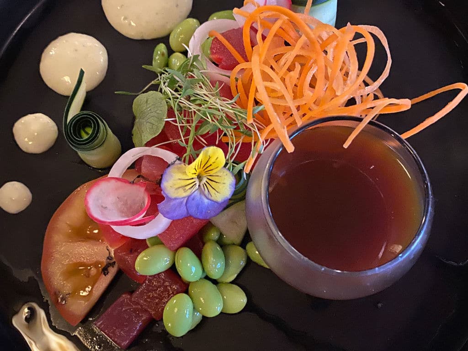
the tomato slice at (76, 257) / the creamy sauce swirl at (72, 61) distance - 0.082 meters
the glass cup at (309, 268) distance to camera - 0.202 meters
the cucumber ribbon roll at (88, 131) z distance from camera - 0.251 meters
range to the tomato slice at (76, 257) - 0.252 meters
the creamy sauce swirl at (72, 61) camera depth - 0.275 meters
the point at (41, 286) ↔ the glass cup at (309, 268) distance - 0.109 meters
the point at (462, 127)-the point at (385, 208) closer to camera - the point at (385, 208)
